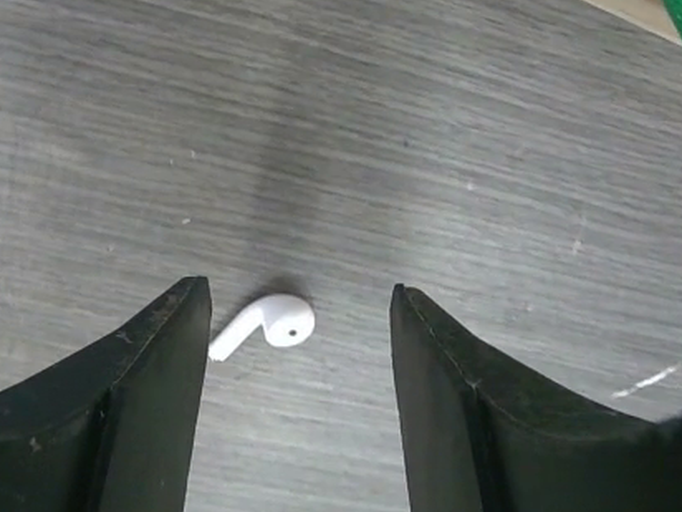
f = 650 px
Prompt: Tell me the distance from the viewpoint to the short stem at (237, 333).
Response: approximately 0.190 m

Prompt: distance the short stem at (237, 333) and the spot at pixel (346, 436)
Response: approximately 0.052 m

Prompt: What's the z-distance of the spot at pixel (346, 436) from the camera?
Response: approximately 0.211 m

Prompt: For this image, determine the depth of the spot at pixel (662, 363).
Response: approximately 0.218 m

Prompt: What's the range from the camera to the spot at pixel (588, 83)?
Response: approximately 0.185 m

